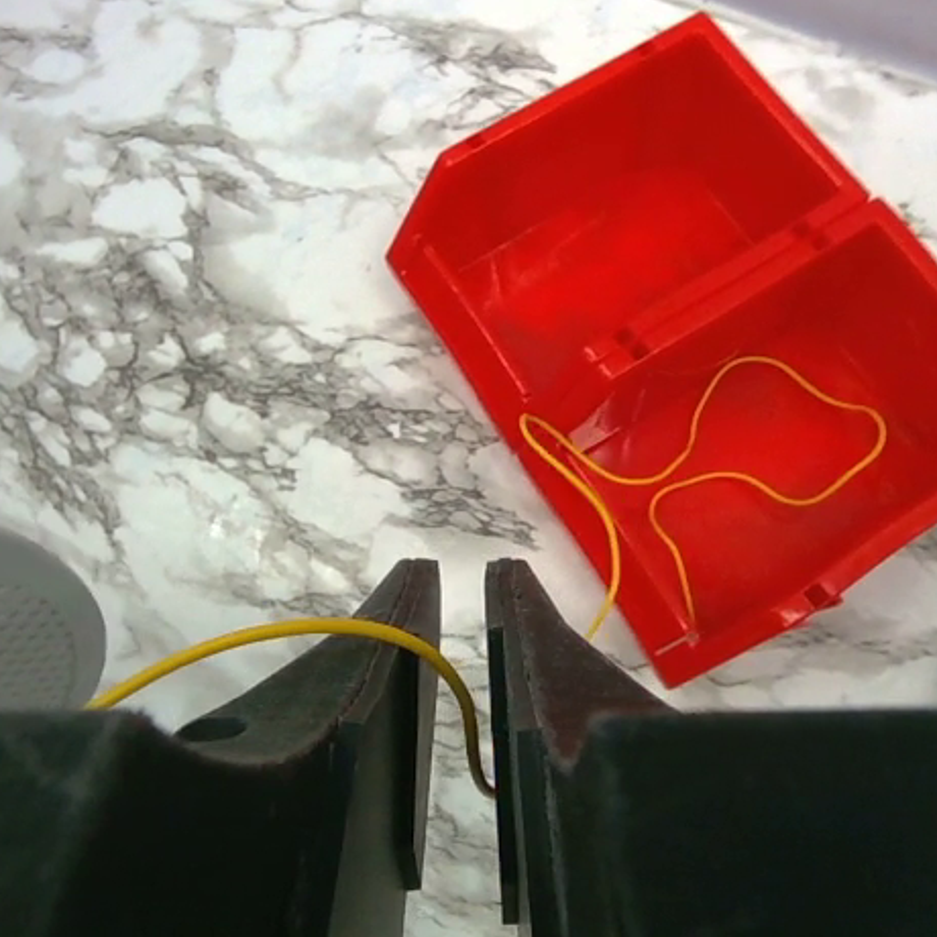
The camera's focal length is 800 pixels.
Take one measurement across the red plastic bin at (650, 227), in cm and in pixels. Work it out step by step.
Physical size ~ 18.2 cm
Edge pixels: (519, 456), (890, 213)
Size in the image = sqrt((890 - 519)**2 + (456 - 213)**2) = 443 px
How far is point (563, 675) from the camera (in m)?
0.09
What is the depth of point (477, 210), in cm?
38.3
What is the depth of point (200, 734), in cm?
7.1
